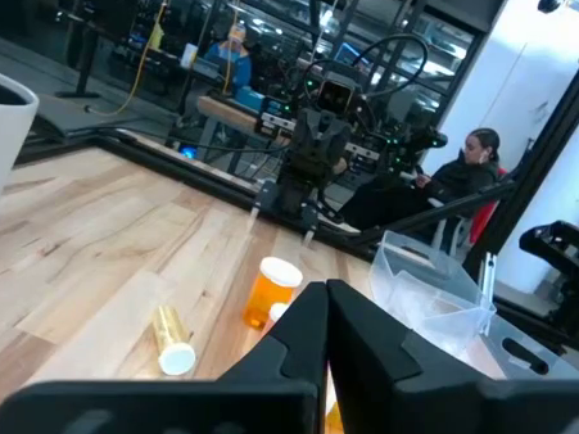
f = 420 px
| real distance the spot at pixel (560, 111) to the spot at pixel (179, 430) | 33.9 inches |
| real distance the spot at pixel (489, 348) to the spot at pixel (361, 108) | 16.1 inches |
| real distance the spot at pixel (67, 71) to the spot at pixel (473, 315) | 192.6 inches |
| farther target (the spot at pixel (560, 111), the spot at pixel (67, 370)) | the spot at pixel (560, 111) |
| estimated depth of the spot at pixel (361, 108) | 24.0 inches |
| depth at the spot at pixel (179, 430) | 1.4 inches |
| less depth (the spot at pixel (489, 348) vs the spot at pixel (473, 315)) | the spot at pixel (473, 315) |
